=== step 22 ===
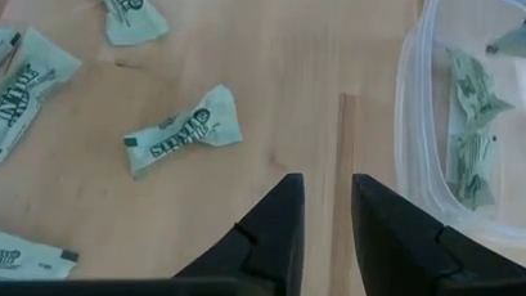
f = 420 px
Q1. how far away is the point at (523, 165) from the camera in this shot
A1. About 25.2 centimetres from the camera.

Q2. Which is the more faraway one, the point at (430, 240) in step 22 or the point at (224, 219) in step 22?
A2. The point at (224, 219) in step 22.

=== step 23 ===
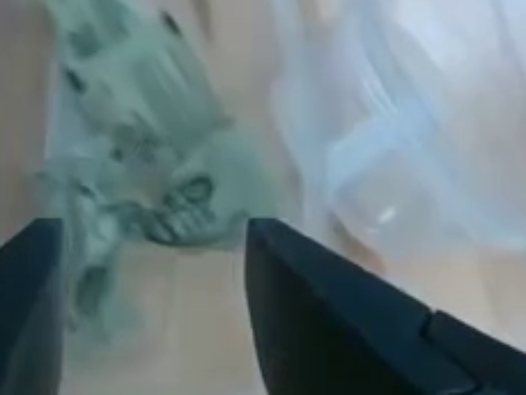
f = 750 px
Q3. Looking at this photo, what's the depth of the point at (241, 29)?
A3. Around 24.4 centimetres.

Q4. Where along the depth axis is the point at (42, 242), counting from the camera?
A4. That's 9.3 centimetres.

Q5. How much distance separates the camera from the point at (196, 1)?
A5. Its depth is about 23.6 centimetres.

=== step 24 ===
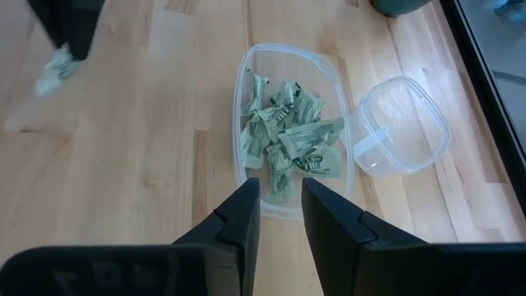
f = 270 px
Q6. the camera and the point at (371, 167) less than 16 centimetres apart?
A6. no

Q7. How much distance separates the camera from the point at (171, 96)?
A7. I'd estimate 23.5 centimetres.

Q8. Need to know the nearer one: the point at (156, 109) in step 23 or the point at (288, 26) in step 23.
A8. The point at (156, 109) in step 23 is in front.

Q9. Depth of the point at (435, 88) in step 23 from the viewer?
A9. Looks like 28.5 centimetres.

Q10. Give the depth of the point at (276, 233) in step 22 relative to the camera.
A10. The point at (276, 233) in step 22 sits about 7.4 centimetres away.

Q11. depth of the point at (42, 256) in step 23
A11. Somewhere near 8.9 centimetres.

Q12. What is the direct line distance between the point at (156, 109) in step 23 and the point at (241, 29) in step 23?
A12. They're about 6.7 centimetres apart.

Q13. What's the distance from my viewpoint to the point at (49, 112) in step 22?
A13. 20.1 centimetres, roughly.

